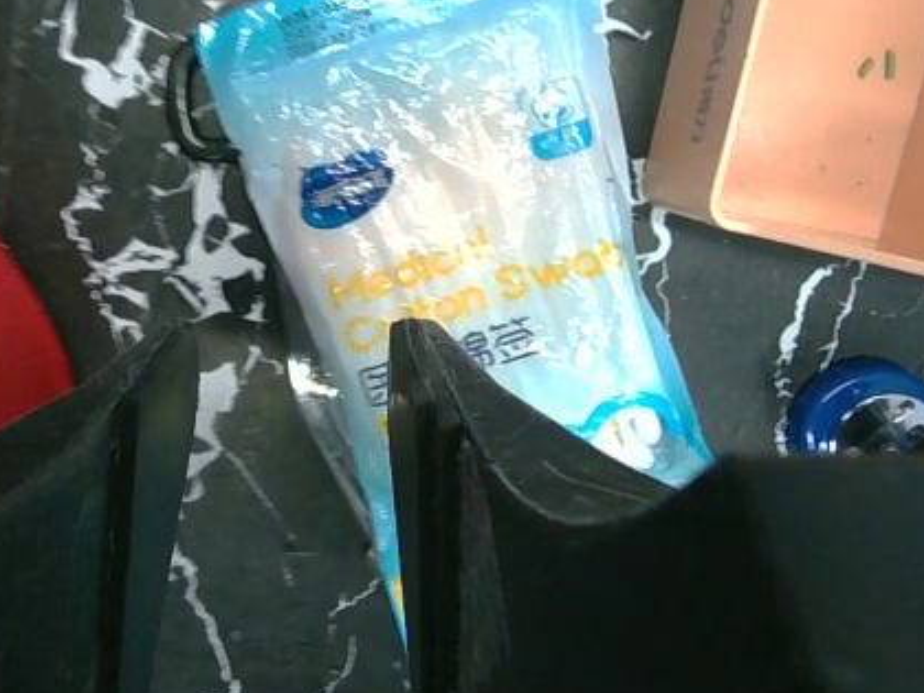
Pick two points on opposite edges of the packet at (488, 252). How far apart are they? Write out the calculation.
True size ≈ 8.0 cm
Opposite edges: (301, 308), (628, 212)
Apparent size = √((628 − 301)² + (308 − 212)²) = 341 px
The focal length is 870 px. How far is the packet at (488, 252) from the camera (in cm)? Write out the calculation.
Depth = focal length × true size / apparent size = 870 × 8.0 / 341 = 20.4 cm
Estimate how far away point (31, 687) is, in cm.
6.8
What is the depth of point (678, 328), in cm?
22.0
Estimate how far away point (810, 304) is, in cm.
21.8
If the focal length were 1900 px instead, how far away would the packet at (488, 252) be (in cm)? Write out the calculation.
Depth = focal length × true size / apparent size = 1900 × 8.0 / 341 = 44.6 cm
